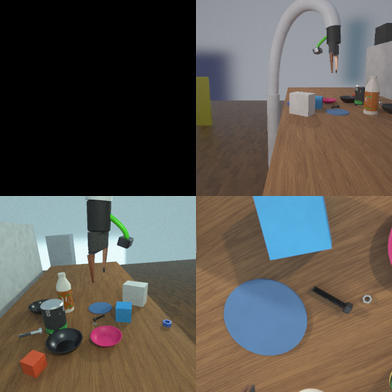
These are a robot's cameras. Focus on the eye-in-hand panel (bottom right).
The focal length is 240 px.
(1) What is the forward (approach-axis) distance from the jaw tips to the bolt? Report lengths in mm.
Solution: 167mm.
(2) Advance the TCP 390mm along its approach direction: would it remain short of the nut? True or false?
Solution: False.
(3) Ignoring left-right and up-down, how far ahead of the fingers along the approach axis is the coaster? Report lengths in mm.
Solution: 176mm.
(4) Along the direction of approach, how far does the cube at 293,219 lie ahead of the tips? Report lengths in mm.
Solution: 114mm.
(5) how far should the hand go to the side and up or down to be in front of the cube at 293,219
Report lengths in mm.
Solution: 42mm to the left; 84mm up.
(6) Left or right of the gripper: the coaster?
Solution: Left.
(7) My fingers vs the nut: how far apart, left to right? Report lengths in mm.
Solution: 37mm to the right.
